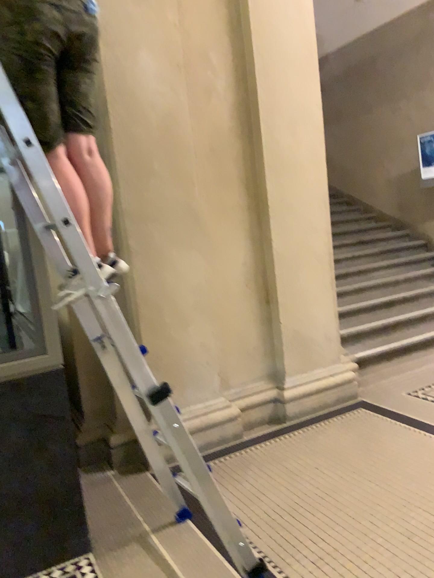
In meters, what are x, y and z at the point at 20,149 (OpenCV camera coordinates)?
(-0.72, -0.50, 1.75)

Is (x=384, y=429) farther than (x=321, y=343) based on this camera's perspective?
No

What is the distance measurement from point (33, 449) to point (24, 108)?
4.83 feet

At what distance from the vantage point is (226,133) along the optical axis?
3.41 meters

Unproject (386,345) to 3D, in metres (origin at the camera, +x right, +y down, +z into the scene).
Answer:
(1.68, 0.58, 4.79)

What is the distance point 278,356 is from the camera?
3719mm

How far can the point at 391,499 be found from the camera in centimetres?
246

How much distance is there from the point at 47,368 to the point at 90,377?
1.12 meters

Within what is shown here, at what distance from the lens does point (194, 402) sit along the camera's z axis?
331 cm

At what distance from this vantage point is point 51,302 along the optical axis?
2.08m

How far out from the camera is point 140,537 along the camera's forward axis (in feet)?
7.79

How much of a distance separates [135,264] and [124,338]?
1.29m

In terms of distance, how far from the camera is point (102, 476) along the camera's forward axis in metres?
3.01

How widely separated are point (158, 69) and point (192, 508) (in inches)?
103

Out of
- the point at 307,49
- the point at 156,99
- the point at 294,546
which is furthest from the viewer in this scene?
the point at 307,49

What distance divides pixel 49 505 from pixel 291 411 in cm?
191

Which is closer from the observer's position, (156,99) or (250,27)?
(156,99)

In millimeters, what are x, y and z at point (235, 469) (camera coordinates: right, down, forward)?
(104, 1103, 2906)

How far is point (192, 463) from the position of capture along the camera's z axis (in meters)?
1.89

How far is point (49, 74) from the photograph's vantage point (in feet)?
5.13

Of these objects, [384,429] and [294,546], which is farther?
[384,429]

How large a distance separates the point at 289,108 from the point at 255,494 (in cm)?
262

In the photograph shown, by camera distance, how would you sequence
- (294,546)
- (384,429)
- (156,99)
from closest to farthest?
(294,546) < (156,99) < (384,429)
